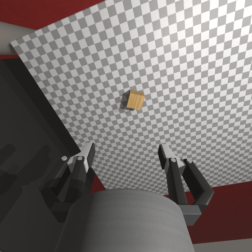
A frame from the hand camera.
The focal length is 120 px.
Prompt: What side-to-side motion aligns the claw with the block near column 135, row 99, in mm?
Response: Right 24mm

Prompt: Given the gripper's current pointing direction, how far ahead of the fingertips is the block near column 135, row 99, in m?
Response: 0.272m

